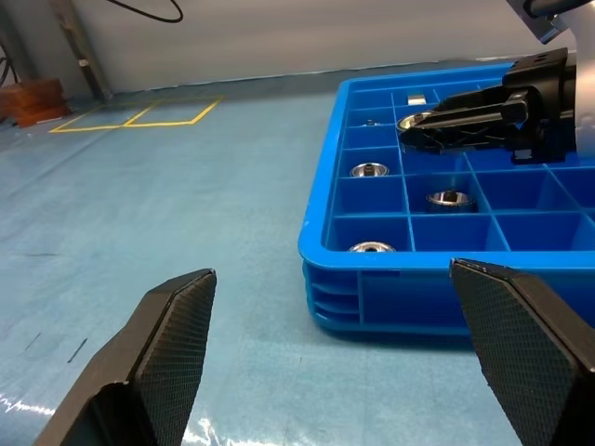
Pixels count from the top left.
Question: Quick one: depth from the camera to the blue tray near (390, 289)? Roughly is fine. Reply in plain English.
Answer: Relative to the camera, the blue tray near (390, 289) sits at a depth of 185 mm.

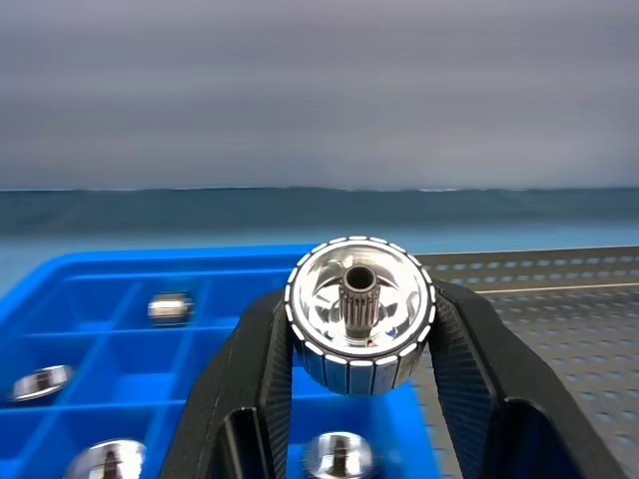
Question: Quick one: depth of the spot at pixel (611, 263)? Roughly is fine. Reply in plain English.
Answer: Relative to the camera, the spot at pixel (611, 263) sits at a depth of 358 mm.

